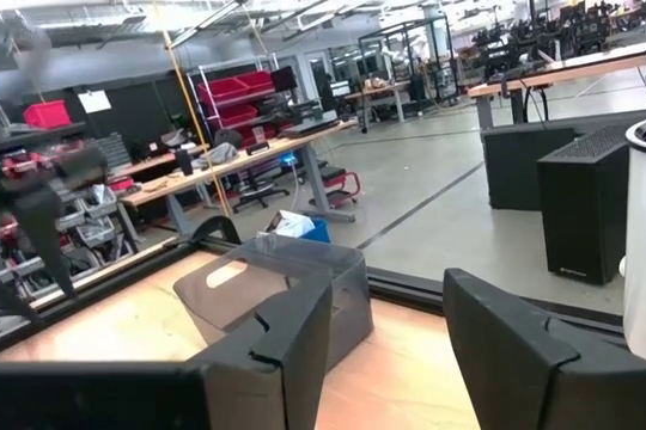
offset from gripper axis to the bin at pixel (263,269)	left: 4.8 inches / down: 7.2 inches
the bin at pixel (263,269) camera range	19.8 inches
